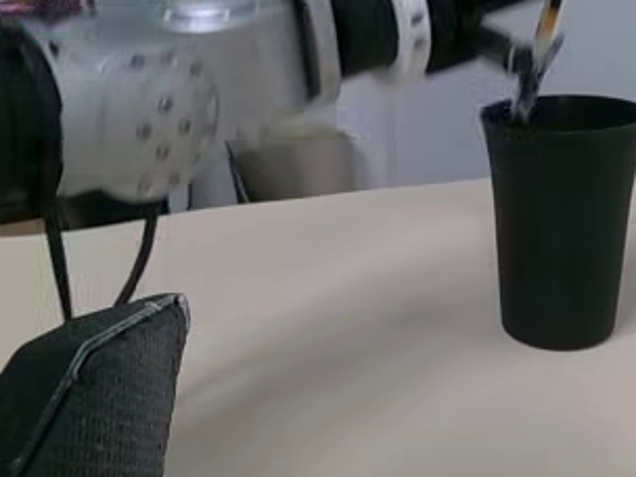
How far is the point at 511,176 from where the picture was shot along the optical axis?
0.378 metres

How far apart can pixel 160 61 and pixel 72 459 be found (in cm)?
22.9

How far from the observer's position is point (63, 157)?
0.888ft

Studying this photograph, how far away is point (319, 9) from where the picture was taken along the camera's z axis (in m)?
0.316

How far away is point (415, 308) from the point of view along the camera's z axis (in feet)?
1.494

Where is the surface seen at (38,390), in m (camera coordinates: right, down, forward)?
(-0.023, 0.013, 0.072)

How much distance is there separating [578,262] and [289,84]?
16.5 cm

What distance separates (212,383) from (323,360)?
0.180 ft

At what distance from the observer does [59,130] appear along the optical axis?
26.6cm

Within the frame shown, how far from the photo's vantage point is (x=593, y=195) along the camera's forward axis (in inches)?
14.68

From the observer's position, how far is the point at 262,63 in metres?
0.310

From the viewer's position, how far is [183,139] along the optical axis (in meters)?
0.296

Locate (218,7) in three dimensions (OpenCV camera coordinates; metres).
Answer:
(-0.034, -0.081, 0.300)

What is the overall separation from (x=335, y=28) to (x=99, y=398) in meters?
0.272

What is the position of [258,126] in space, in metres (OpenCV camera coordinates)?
(-0.022, -0.042, 0.321)

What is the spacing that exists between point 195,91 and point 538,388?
201 millimetres

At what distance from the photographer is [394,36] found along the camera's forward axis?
0.335 m

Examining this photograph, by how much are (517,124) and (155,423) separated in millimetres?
351
